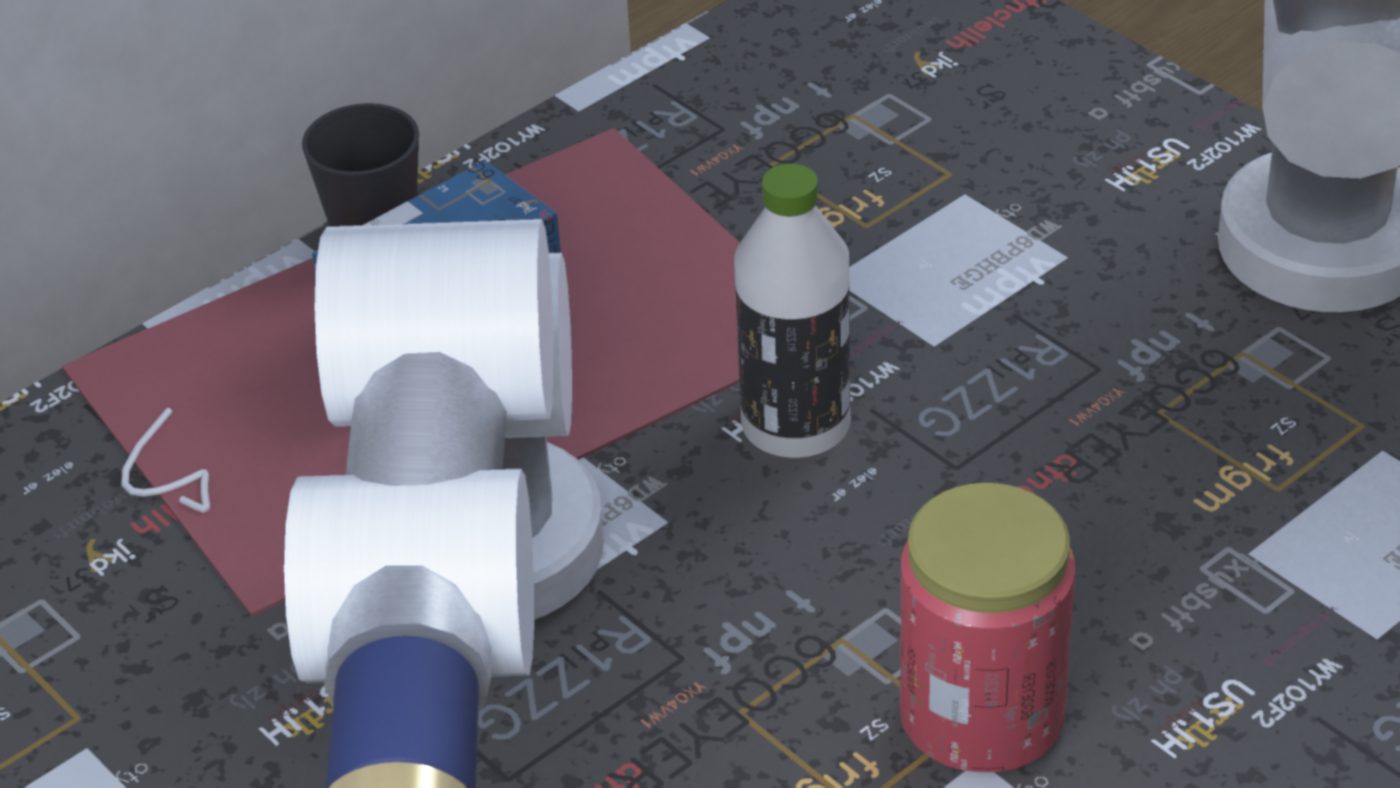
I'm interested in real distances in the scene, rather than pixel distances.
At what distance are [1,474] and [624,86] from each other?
507mm

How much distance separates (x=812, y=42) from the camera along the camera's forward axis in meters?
1.949

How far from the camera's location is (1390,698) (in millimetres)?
1495

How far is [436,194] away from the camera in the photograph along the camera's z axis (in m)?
1.710

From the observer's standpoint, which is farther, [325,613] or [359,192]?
[359,192]

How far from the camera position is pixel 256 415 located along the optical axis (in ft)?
5.543

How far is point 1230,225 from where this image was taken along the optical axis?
1.736 metres

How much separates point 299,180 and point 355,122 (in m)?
0.492

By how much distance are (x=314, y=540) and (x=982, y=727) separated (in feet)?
1.210

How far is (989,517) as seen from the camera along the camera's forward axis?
4.647 feet

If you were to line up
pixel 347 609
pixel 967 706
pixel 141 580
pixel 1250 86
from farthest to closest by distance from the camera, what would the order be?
pixel 1250 86, pixel 141 580, pixel 967 706, pixel 347 609

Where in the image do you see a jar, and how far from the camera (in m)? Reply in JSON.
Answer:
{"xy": [985, 627], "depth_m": 1.389}

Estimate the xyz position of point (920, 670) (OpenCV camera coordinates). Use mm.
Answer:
(111, 139, 1435)

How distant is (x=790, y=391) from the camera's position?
5.293ft

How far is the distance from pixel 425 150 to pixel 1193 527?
945 mm

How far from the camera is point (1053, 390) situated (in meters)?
1.681

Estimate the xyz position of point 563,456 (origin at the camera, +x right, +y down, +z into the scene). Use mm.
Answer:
(-77, 35, 1602)

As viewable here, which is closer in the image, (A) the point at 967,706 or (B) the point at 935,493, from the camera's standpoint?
(A) the point at 967,706
